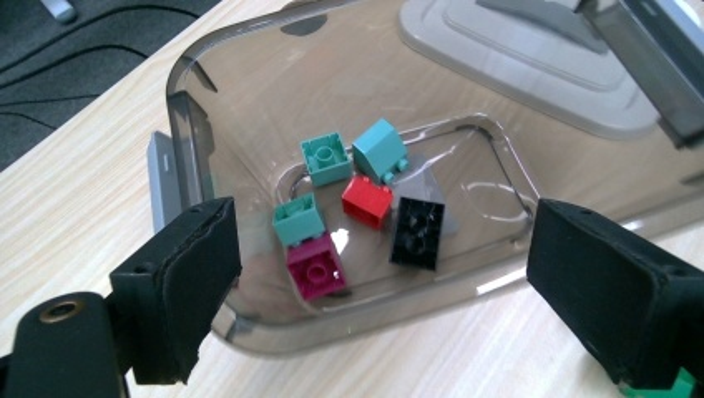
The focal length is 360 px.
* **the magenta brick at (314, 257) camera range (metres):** 0.243
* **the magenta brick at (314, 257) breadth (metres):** 0.035
